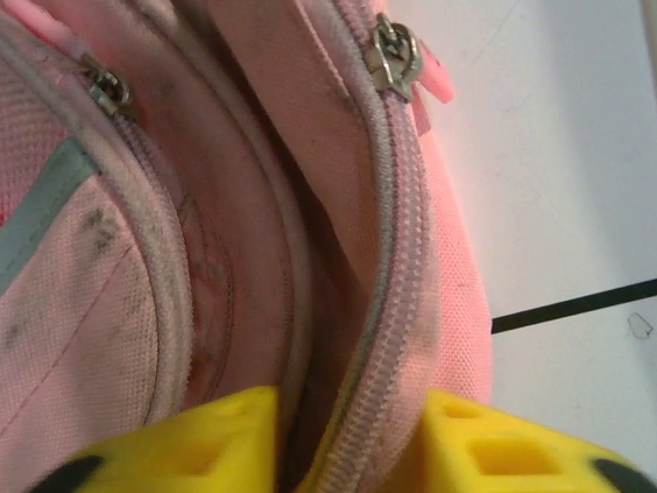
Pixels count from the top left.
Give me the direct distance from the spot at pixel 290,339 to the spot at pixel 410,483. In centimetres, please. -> 3.7 centimetres.
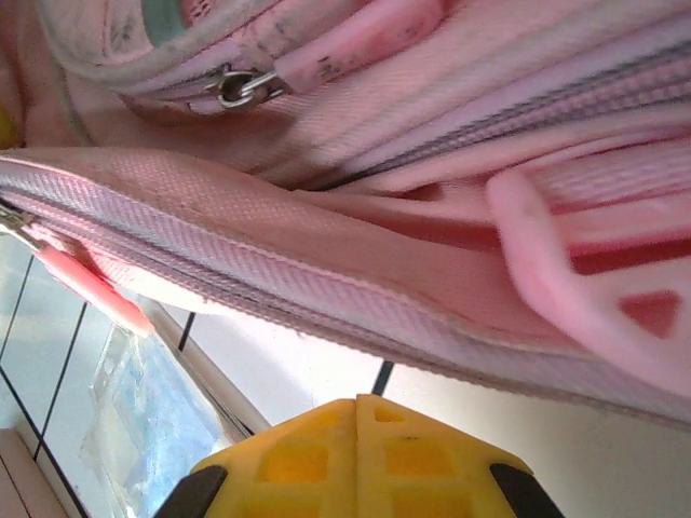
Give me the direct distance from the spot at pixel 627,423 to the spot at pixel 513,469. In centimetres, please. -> 5.4 centimetres.
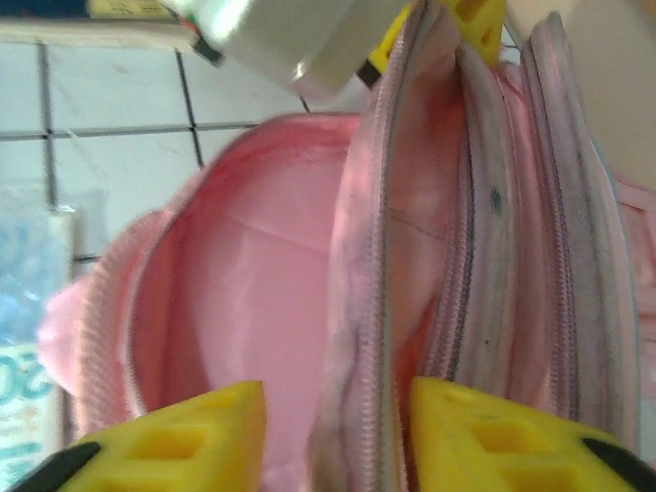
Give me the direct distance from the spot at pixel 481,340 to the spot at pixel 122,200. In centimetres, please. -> 26.3 centimetres.
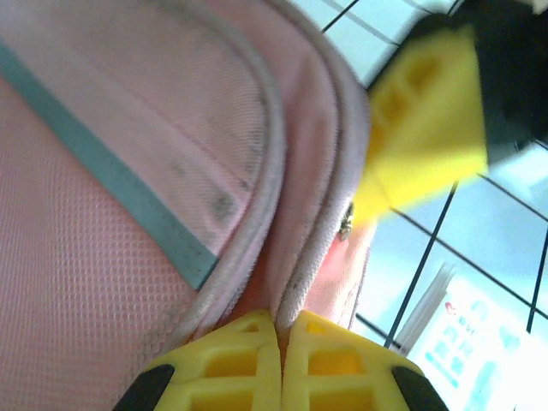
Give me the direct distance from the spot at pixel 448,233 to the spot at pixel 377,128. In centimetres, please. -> 23.1 centimetres.
